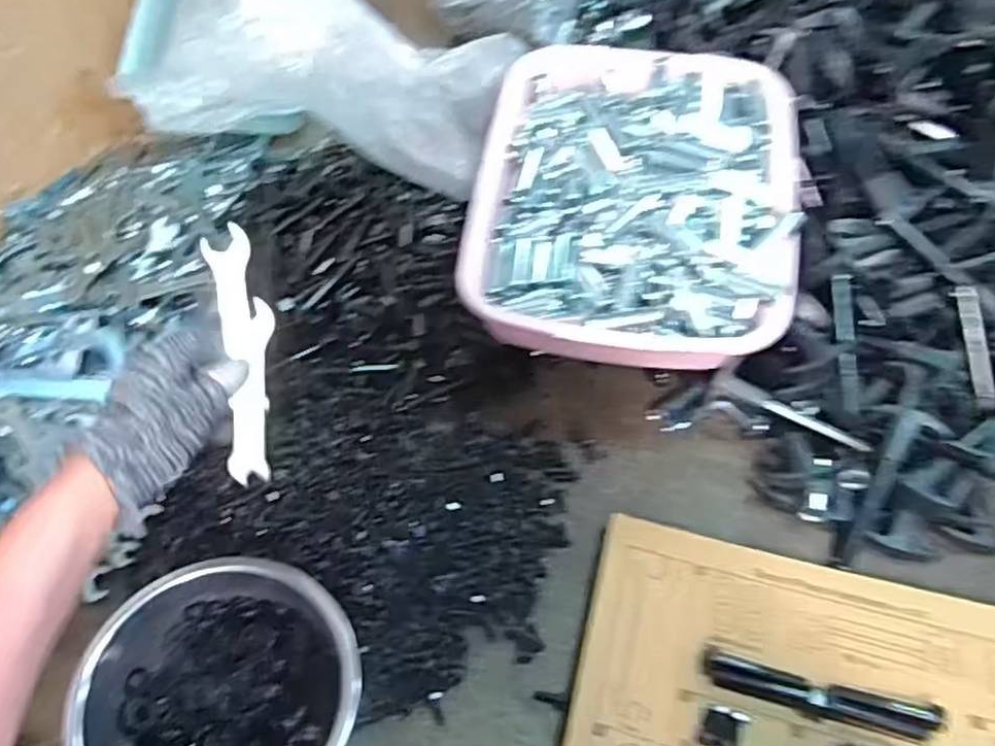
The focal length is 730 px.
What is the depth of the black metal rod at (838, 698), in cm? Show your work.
Edge pixels: (701, 667), (942, 730)
Actual size ≈ 15.3 cm
Size in pixels = √((942 − 701)² + (730 − 667)²) = 249 px
Depth = focal length × actual size / size in pixels = 730 × 15.3 / 249 = 44.9 cm
